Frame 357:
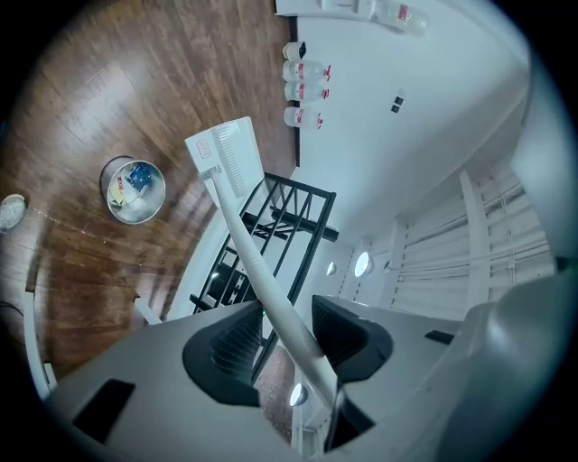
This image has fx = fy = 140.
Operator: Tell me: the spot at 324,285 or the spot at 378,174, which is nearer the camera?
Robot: the spot at 378,174
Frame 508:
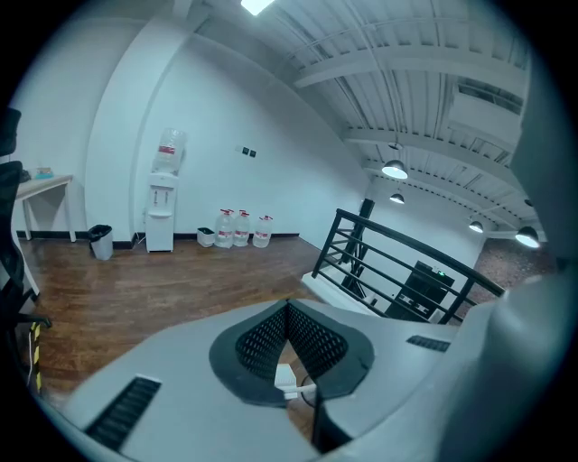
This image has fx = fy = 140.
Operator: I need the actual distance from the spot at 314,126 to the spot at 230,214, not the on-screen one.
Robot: 2.23m
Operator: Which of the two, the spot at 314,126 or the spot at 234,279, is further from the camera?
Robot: the spot at 314,126
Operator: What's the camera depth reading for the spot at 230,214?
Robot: 1.84m
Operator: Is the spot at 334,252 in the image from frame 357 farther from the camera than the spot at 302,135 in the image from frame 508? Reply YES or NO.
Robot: YES
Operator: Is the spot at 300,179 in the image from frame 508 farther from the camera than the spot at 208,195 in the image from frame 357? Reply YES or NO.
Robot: YES
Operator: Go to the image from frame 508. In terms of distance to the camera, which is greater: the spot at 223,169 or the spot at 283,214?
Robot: the spot at 283,214
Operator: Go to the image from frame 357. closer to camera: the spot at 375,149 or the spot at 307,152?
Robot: the spot at 375,149
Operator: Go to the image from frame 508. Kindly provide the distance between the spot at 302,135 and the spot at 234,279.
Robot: 2.49m
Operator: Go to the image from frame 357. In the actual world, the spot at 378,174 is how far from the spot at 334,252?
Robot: 2.94m
